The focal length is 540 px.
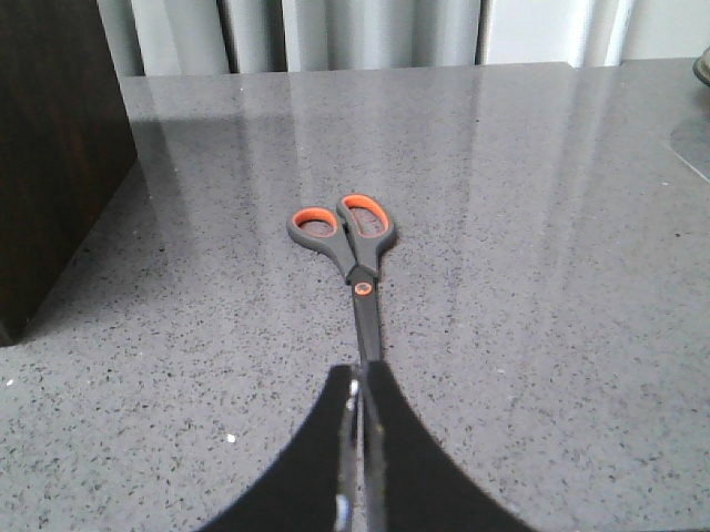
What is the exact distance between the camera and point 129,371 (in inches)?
11.94

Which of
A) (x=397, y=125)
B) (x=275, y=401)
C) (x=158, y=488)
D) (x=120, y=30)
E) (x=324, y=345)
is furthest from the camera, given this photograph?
(x=120, y=30)

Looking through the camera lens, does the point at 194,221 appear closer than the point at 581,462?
No

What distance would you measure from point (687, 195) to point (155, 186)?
0.449 metres

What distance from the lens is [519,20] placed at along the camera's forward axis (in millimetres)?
720

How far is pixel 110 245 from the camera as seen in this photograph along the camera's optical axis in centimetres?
40.4

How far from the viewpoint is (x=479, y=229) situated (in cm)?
41.5

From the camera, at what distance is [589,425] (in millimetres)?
269

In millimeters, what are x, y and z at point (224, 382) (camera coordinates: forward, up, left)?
(295, -70, 73)

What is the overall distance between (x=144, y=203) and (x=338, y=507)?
1.419 feet

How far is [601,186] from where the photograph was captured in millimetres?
466

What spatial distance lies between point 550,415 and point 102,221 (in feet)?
1.161

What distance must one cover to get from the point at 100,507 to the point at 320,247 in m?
0.207

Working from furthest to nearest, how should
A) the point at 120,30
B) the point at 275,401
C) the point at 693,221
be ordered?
the point at 120,30
the point at 693,221
the point at 275,401

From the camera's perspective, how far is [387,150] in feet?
1.754

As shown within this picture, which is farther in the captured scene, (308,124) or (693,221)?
(308,124)

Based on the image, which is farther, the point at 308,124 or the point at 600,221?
the point at 308,124

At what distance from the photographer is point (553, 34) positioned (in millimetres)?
738

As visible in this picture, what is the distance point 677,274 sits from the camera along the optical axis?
365 millimetres

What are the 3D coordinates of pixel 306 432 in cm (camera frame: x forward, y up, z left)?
(8.5, -2.8, 0.8)

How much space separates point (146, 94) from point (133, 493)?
0.547m

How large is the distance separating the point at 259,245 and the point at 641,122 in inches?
16.98

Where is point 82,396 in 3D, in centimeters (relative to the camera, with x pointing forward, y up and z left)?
(29.0, -7.5, 14.6)
